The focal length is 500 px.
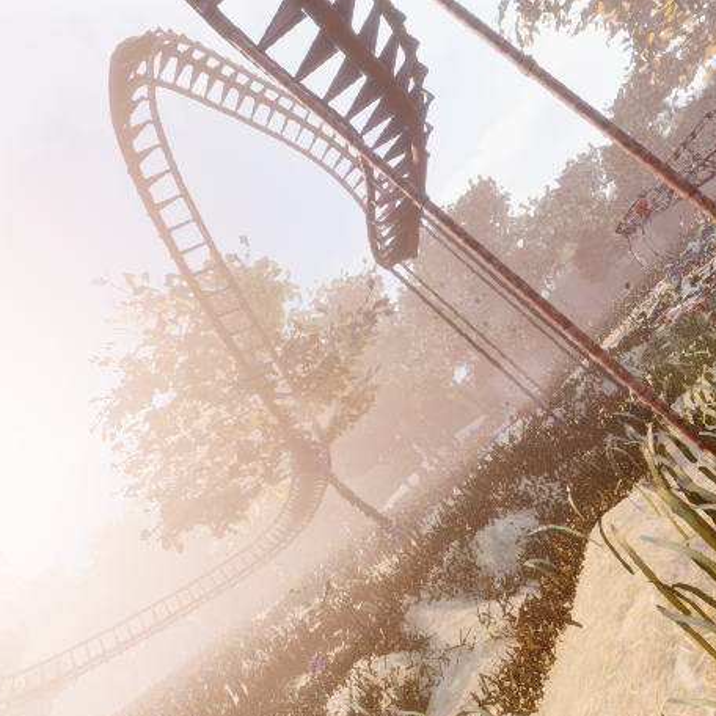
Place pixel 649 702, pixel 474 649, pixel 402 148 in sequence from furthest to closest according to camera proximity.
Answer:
pixel 402 148 → pixel 474 649 → pixel 649 702

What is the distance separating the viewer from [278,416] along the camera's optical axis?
23877 millimetres

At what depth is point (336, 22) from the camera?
26.4 ft

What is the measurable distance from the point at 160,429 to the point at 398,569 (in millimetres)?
12890

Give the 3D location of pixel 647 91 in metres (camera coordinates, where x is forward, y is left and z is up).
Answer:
(59.50, -34.46, 31.24)

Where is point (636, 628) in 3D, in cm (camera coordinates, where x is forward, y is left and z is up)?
(426, -260, -253)

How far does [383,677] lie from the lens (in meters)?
9.03

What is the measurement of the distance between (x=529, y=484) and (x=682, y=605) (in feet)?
35.4

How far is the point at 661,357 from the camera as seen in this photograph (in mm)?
17491

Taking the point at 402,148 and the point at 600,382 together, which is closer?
the point at 402,148

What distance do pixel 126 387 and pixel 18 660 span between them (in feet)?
106

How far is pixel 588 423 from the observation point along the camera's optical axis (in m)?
17.0

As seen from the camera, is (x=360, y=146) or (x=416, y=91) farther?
(x=416, y=91)

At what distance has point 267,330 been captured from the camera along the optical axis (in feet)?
84.9

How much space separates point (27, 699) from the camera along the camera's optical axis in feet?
106

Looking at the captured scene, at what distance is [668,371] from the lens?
1421 centimetres

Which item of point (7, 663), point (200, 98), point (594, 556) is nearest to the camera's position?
point (594, 556)

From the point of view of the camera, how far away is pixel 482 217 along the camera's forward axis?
239ft

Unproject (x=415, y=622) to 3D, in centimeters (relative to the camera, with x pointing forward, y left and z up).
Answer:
(1139, -138, -633)

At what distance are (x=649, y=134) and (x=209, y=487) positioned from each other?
227 ft

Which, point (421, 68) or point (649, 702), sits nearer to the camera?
point (649, 702)

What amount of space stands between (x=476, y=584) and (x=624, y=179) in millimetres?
77561

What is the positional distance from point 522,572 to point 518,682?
14.4 feet
